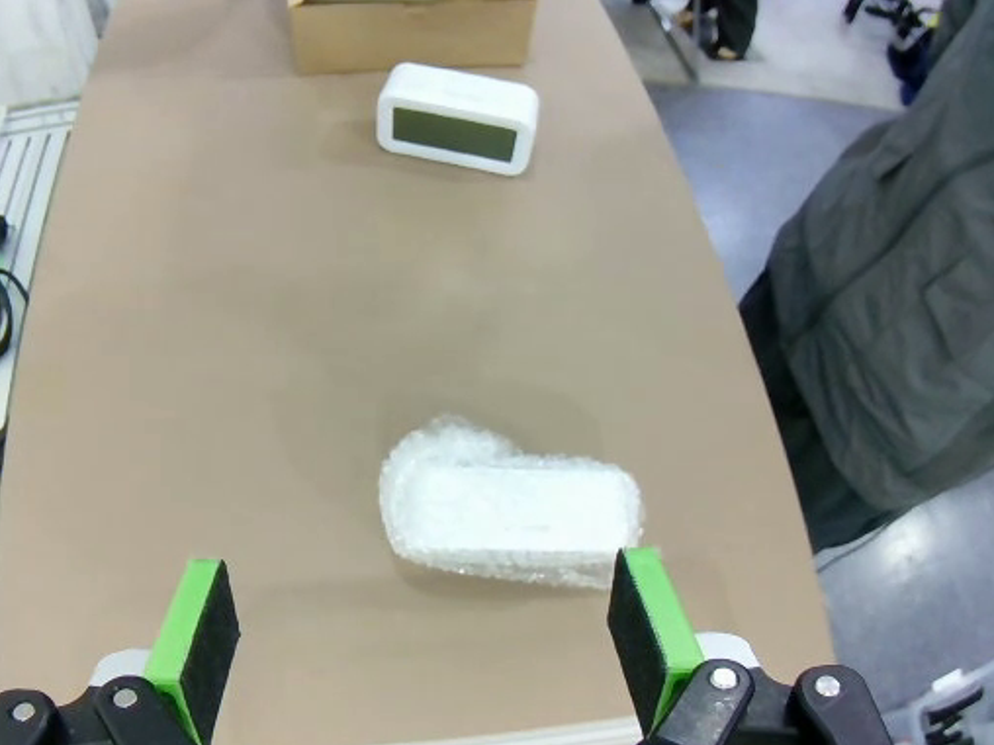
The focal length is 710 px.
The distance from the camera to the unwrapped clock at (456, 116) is 57 cm.
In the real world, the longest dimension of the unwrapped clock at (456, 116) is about 13 cm.
